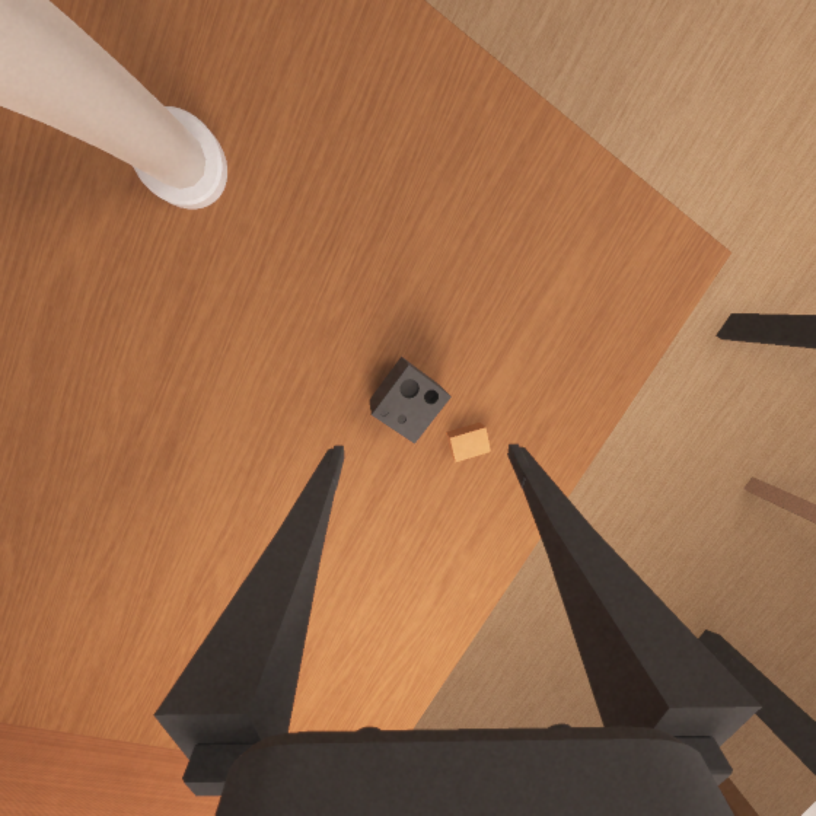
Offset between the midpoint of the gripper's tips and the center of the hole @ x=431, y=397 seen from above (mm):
69
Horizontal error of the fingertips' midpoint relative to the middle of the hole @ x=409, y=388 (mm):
41
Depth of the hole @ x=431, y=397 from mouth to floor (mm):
23
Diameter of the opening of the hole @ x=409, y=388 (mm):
24
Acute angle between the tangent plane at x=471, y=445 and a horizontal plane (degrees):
0
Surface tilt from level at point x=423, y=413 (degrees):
0
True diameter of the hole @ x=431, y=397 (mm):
19
